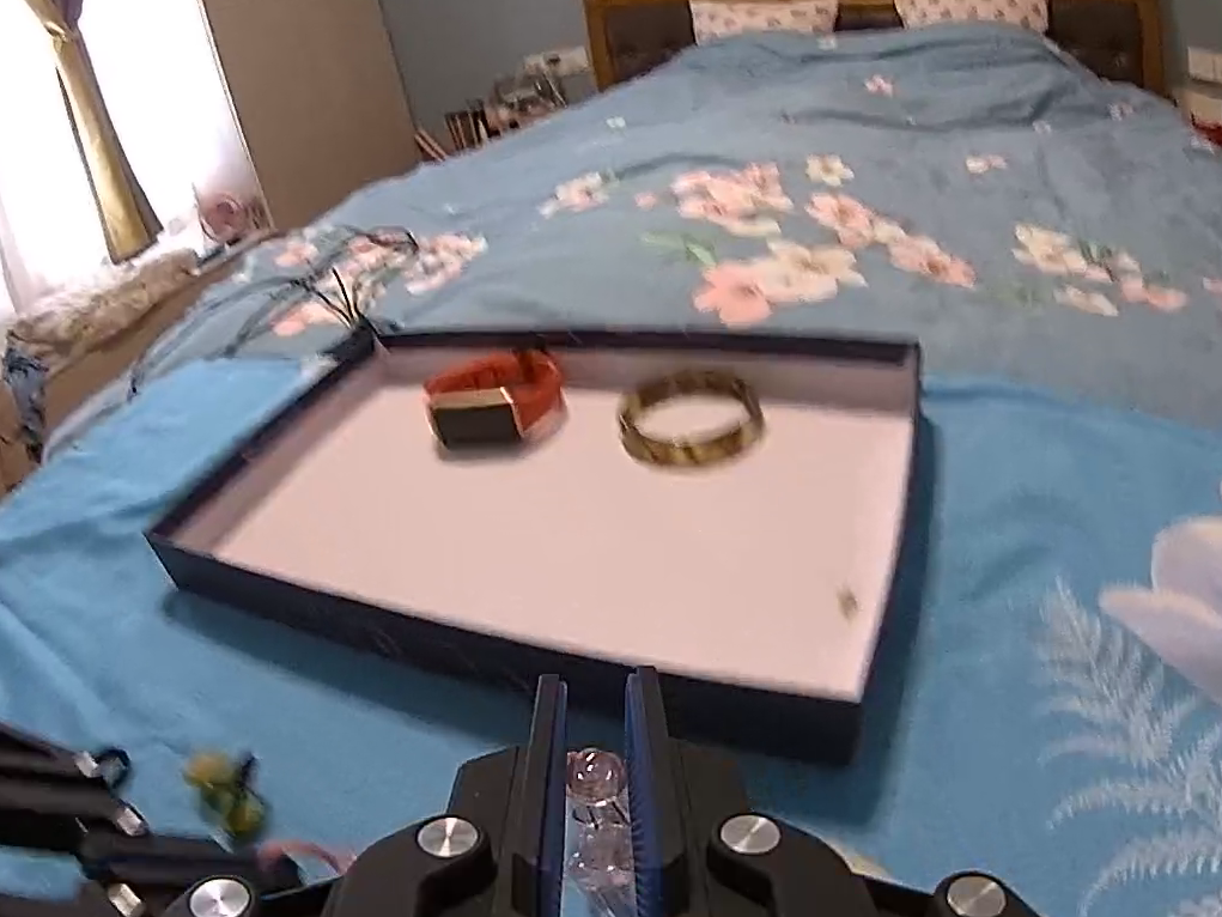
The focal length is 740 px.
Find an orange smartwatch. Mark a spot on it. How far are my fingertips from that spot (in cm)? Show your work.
Where the fingertips would meet: pixel (596, 719), depth ≈ 12.9 cm
Orange smartwatch: pixel (497, 398), depth ≈ 32.1 cm
Ahead = object depth - fingertip depth = 32.1 - 12.9 = 19.2 cm
Right of the fingertips ≈ -4.2 cm
Down from the fingertips ≈ -8.9 cm
Distance = √(ahead² + right² + down²) = √(19.2² + (-4.2)² + (-8.9)²) = 21.6 cm
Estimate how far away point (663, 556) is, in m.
0.257
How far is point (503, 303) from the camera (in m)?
0.611
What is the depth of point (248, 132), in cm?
208.5
